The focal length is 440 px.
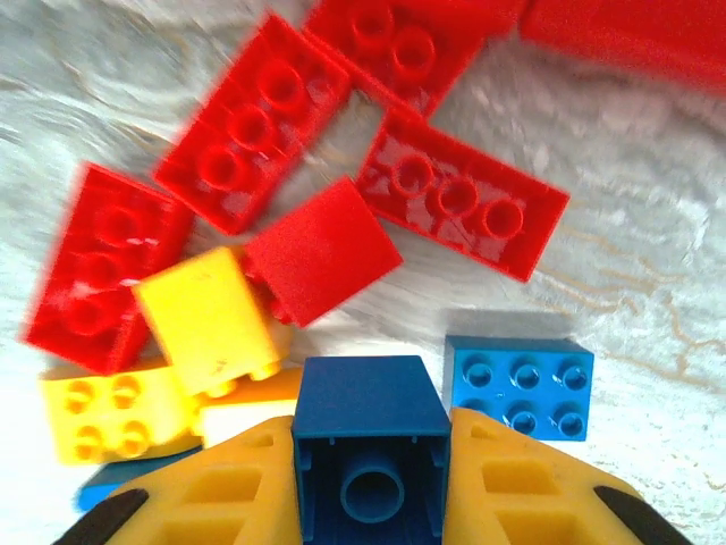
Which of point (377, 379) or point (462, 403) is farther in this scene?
point (462, 403)

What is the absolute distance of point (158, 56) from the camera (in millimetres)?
157

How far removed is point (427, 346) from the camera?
16.8cm

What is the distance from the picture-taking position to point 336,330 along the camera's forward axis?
0.550ft

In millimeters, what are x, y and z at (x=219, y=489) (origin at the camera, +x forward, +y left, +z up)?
(71, 24, -35)

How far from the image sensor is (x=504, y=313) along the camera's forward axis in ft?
0.547

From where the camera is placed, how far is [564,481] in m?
0.064

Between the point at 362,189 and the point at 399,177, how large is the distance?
0.042ft

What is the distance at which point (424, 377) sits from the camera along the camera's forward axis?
10.3cm

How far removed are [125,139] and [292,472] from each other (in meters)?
0.143

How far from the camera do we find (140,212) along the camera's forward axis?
0.143 m

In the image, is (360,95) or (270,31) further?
(360,95)

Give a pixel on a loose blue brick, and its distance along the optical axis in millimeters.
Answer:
(518, 386), 146 millimeters

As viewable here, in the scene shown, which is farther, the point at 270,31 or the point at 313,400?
the point at 270,31

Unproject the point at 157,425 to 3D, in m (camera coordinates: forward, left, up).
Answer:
(0.152, 0.072, -0.052)

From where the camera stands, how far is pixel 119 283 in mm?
144

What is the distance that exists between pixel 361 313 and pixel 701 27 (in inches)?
5.17

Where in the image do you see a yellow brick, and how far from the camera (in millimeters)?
[210, 318], 135 millimeters

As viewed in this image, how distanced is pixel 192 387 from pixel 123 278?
0.043 meters
